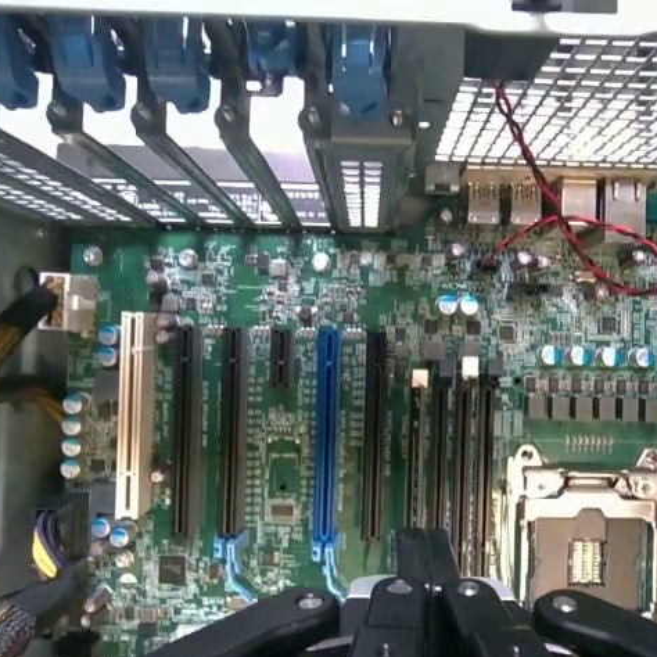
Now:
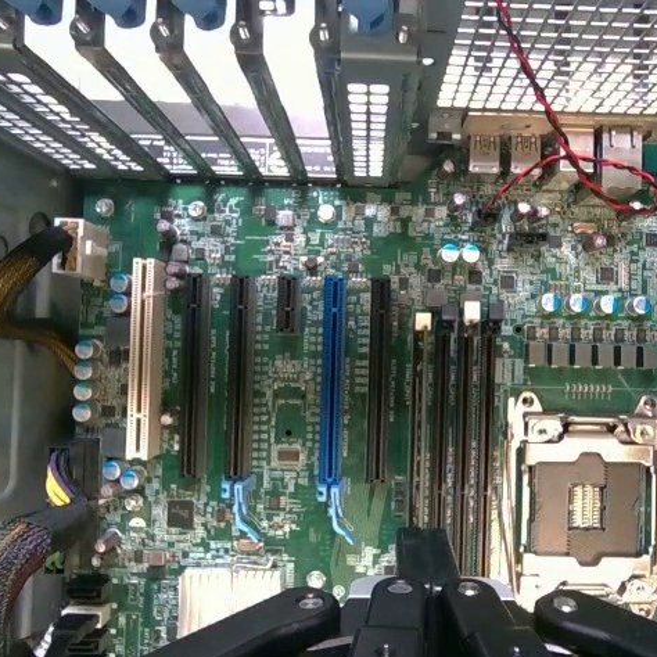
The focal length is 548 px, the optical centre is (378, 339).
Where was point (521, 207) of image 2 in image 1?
[522, 257]
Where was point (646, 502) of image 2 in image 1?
[647, 557]
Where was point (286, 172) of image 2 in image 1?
[278, 220]
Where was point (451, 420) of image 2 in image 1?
[448, 474]
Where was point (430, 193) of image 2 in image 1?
[427, 240]
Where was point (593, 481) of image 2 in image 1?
[594, 536]
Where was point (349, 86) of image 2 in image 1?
[342, 162]
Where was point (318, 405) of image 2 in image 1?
[312, 459]
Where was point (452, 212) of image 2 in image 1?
[450, 261]
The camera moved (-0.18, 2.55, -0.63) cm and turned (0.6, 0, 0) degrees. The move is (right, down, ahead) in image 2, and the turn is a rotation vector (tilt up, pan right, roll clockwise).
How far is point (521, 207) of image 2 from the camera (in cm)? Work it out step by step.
In image 1: (522, 257)
Lens distortion: small
Without the rotation = (522, 257) rotated by (-0.6, 0, 0) degrees = (522, 263)
Shift in y = 263 - 207 = 56 px
Pixels from centre = 263 - 339 = -76 px
Depth = (focal length * move down - pixels from centre * move ahead) / shift = (548 * 2.55 - (-76) * (-0.63)) / 56 = (1397.4 - 47.88) / 56 = 1349.52 / 56 = 24.1 cm
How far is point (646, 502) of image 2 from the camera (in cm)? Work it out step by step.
In image 1: (647, 557)
Lens distortion: small
Without the rotation = (647, 557) rotated by (-0.6, 0, 0) degrees = (648, 564)
Shift in y = 564 - 502 = 62 px
Pixels from centre = 564 - 339 = 225 px
Depth = (focal length * move down - pixels from centre * move ahead) / shift = (548 * 2.55 - 225 * (-0.63)) / 62 = (1397.4 - (-141.75)) / 62 = 1539.15 / 62 = 24.8 cm
